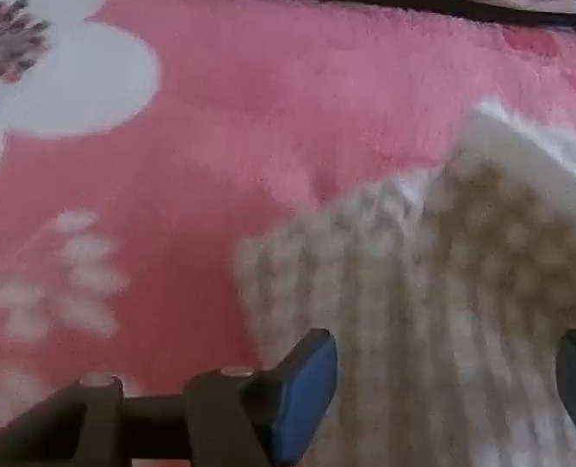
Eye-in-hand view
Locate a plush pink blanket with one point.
column 269, row 86
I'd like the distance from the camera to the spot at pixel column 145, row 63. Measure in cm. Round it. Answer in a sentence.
The camera is separated from the spot at pixel column 145, row 63 by 33 cm.
